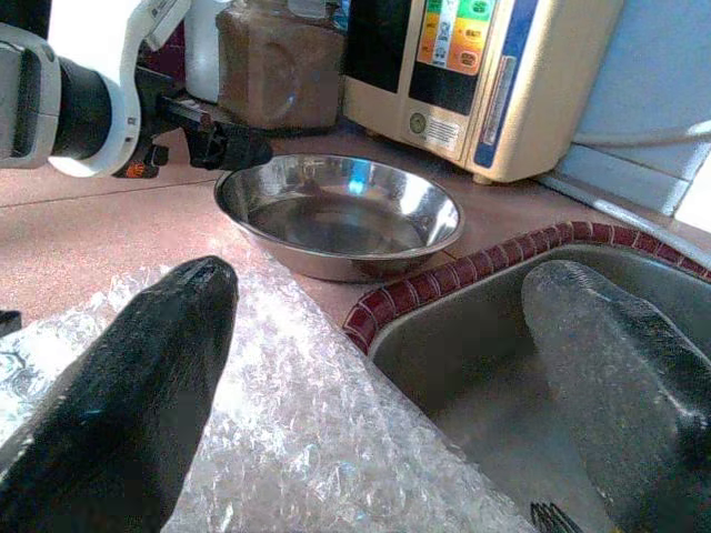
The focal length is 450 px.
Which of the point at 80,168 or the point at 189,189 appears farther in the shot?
the point at 189,189

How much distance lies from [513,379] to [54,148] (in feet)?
1.237

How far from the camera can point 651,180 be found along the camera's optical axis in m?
0.431

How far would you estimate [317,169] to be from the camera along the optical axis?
13.89 inches

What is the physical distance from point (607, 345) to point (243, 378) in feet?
0.366

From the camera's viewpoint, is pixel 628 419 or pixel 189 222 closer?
pixel 628 419

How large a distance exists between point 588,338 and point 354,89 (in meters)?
0.450

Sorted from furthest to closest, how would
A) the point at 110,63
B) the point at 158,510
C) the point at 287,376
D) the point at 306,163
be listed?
the point at 306,163 > the point at 110,63 > the point at 287,376 > the point at 158,510

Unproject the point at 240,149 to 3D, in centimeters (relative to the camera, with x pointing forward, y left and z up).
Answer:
(27.5, 7.0, 7.0)

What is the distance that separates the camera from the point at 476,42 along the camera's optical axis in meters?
0.358

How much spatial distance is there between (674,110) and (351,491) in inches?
18.11

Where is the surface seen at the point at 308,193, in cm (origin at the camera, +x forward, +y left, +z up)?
(35.5, 3.6, 5.4)

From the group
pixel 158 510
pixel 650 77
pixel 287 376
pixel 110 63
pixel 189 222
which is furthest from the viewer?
pixel 650 77

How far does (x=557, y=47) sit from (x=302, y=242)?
0.247 m

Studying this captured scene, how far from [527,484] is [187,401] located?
1.109ft

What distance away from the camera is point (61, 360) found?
0.145m

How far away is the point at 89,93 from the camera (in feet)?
0.663

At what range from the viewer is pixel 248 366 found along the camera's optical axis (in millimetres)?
151

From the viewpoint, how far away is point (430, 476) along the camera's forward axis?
0.388ft

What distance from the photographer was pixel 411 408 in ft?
0.434

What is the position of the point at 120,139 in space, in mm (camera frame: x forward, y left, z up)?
(216, 114, 60)

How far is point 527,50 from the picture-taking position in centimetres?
33.2

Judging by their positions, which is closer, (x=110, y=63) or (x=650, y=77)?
(x=110, y=63)
